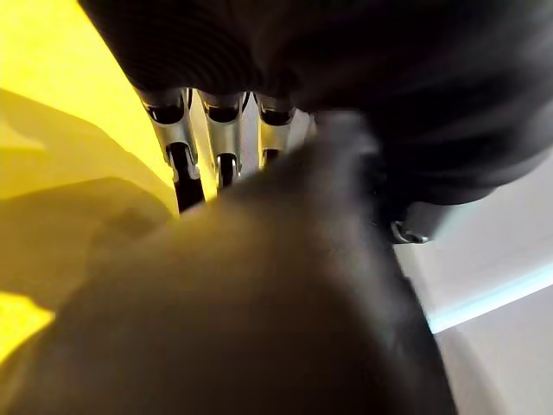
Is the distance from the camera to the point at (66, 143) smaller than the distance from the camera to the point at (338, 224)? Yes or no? No.
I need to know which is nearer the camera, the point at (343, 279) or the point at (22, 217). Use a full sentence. Weighing the point at (343, 279) against the point at (22, 217) for camera distance, the nearer is the point at (343, 279).
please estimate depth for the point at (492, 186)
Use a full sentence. Looking through the camera, the point at (492, 186) is about 75 mm away.
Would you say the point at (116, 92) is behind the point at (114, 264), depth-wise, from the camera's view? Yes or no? Yes.
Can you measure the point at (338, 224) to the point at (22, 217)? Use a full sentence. A straight line from the point at (338, 224) to the point at (22, 217) would be 90 mm long.
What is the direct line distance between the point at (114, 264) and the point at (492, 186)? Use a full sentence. The point at (114, 264) and the point at (492, 186) sit about 104 mm from each other.
